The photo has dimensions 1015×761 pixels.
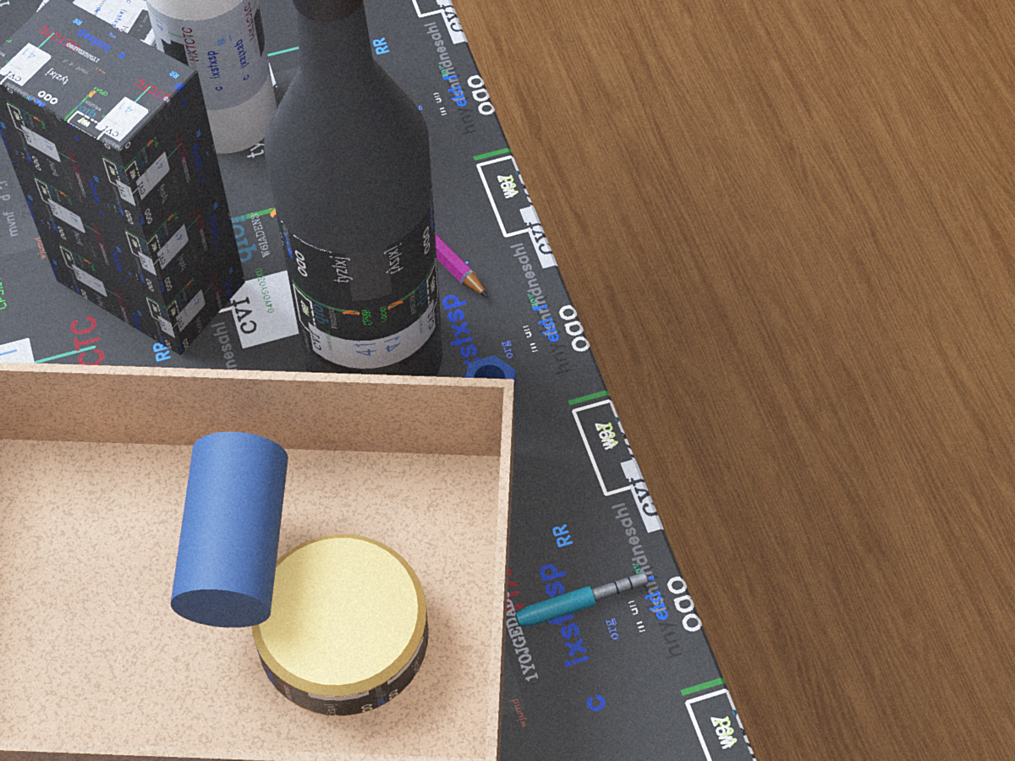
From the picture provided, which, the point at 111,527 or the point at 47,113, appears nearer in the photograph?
the point at 47,113

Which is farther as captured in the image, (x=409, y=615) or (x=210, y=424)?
(x=210, y=424)

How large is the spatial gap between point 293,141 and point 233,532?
0.187 metres

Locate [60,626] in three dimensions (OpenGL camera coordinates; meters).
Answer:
(-0.224, -0.123, -0.926)

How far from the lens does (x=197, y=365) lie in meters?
1.007

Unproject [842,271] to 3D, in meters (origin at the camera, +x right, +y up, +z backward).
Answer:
(0.392, 0.128, -2.161)

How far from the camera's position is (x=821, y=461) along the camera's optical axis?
2032 mm

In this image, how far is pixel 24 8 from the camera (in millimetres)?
1139

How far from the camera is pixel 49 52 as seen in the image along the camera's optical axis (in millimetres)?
884

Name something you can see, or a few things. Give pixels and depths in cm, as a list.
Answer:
- box [119, 172]: 87.2 cm
- cylinder [230, 530]: 86.7 cm

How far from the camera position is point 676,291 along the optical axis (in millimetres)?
2148

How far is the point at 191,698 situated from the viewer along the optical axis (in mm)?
906

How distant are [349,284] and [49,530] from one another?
0.702 feet

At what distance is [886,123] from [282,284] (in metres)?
1.398

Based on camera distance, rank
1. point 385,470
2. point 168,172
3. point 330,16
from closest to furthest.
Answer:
point 330,16, point 168,172, point 385,470

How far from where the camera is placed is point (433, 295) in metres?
0.940

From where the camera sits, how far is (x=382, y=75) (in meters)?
0.815

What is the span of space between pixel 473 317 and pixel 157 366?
6.88 inches
